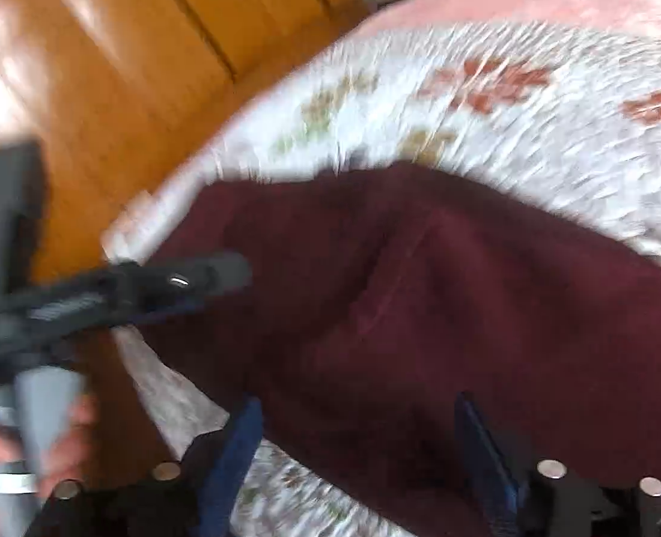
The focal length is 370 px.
Between the dark maroon fleece pants near (x=538, y=324) and the white floral quilted bedspread near (x=568, y=133), the one more in the foreground is the dark maroon fleece pants.
The segment joining the white floral quilted bedspread near (x=568, y=133) and the dark maroon fleece pants near (x=538, y=324) has a length of 18.7 cm.
Between pixel (x=450, y=30) and pixel (x=568, y=115), the distance is 35.6 cm.
Along the camera's viewing axis, pixel (x=628, y=249) is 16.3 cm out.
